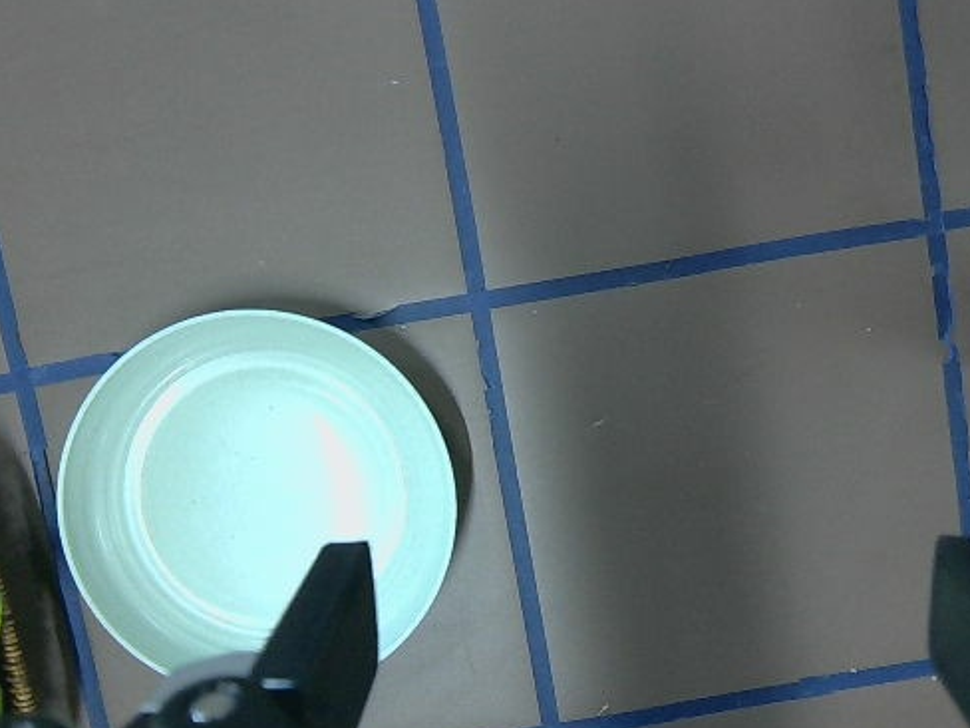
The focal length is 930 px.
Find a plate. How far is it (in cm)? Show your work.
Pixel: (247, 440)
Opposite edges: (59, 502), (451, 473)
Apparent span = √((451 − 59)² + (502 − 473)²) = 393 px
True span ≈ 18.7 cm
Distance from the camera = focal length × true span ÷ apparent span = 930 × 18.7 ÷ 393 = 44.3 cm
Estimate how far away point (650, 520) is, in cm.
47.7
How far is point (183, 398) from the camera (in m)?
0.456
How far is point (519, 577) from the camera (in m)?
0.479
